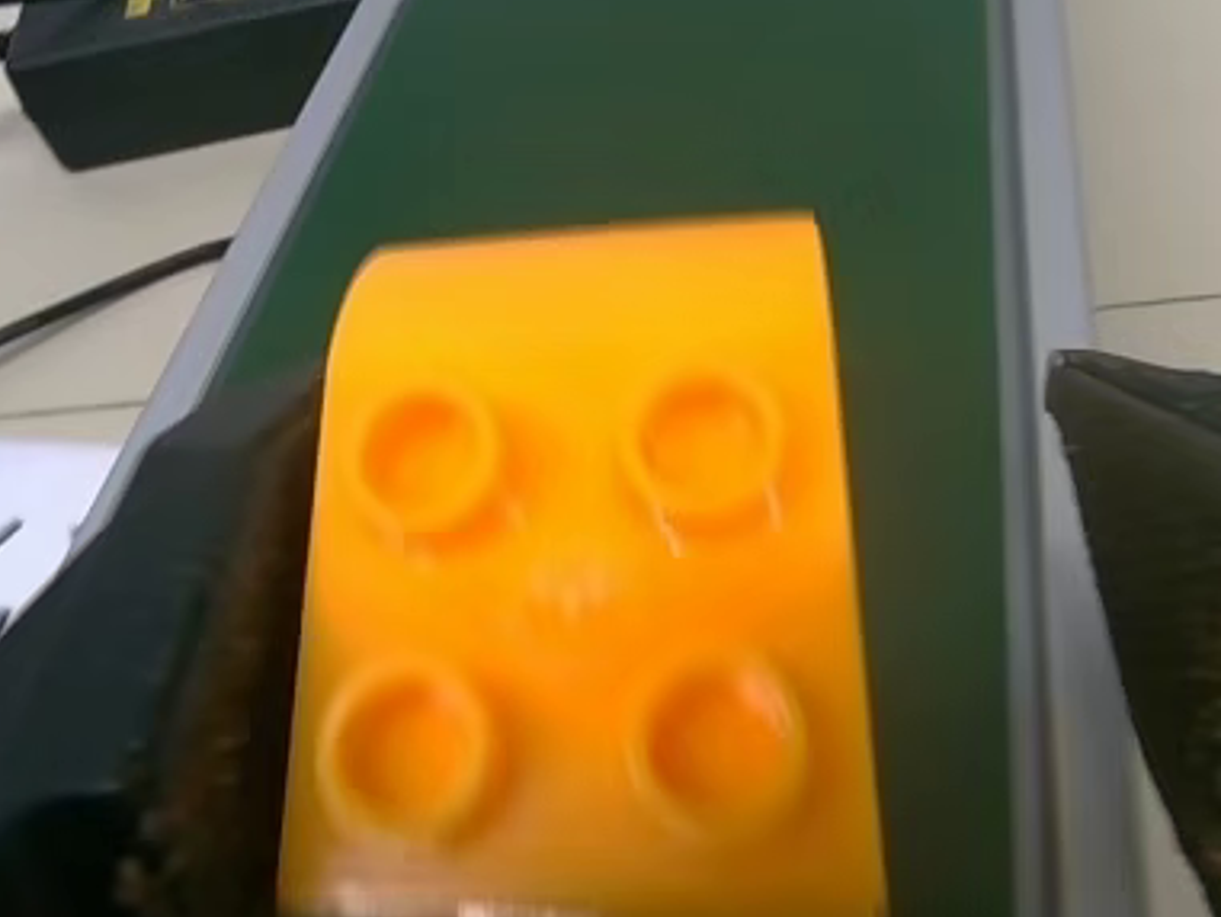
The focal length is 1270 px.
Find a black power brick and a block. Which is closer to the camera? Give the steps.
Black power brick: pixel (200, 52), depth: about 28.4 cm
Block: pixel (584, 662), depth: about 7.3 cm
Comparison: 7.3 < 28.4
Answer: block
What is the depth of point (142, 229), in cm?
28.3
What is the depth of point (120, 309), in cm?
26.5
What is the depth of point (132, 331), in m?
0.259
